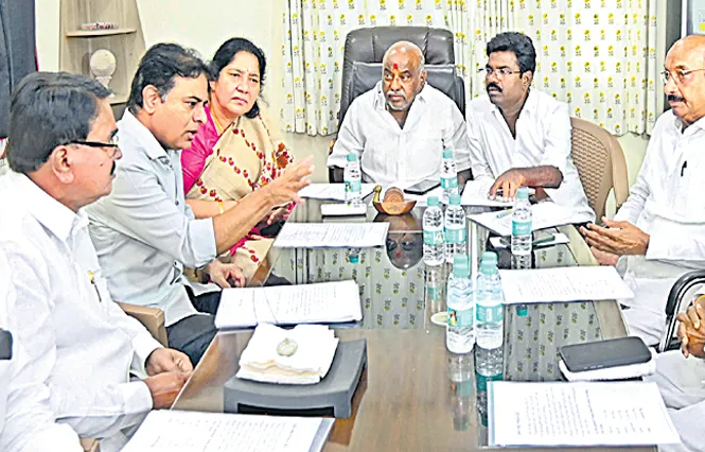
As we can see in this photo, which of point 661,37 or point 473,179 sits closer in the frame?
point 473,179

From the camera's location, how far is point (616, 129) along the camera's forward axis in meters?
4.67

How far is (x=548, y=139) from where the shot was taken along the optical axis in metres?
3.57

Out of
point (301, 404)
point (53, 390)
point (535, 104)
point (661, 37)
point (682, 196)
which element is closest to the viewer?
point (301, 404)

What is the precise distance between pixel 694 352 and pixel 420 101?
1.87 meters

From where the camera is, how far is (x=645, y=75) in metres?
4.59

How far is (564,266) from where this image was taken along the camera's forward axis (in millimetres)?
2244

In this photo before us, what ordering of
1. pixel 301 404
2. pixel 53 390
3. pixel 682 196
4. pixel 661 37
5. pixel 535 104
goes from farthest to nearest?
pixel 661 37 → pixel 535 104 → pixel 682 196 → pixel 53 390 → pixel 301 404

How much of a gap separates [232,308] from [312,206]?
1.07 metres

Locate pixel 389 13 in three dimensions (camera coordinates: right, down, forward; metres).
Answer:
(0.19, -1.09, 4.62)

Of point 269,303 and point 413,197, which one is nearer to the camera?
point 269,303

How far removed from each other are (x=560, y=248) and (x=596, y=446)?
1.14 meters

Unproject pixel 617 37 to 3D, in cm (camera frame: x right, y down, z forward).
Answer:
(134, -95, 459)

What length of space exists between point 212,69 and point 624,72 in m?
2.33

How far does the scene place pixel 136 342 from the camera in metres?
2.07

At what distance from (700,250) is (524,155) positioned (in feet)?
3.76

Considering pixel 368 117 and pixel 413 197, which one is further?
pixel 368 117

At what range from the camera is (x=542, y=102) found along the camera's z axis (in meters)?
3.64

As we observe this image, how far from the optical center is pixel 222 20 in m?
4.72

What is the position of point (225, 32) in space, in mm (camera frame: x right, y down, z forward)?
(-668, -1015, 4729)

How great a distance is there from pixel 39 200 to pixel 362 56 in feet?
8.30

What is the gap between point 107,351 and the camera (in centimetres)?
189

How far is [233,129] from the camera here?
3.33 meters
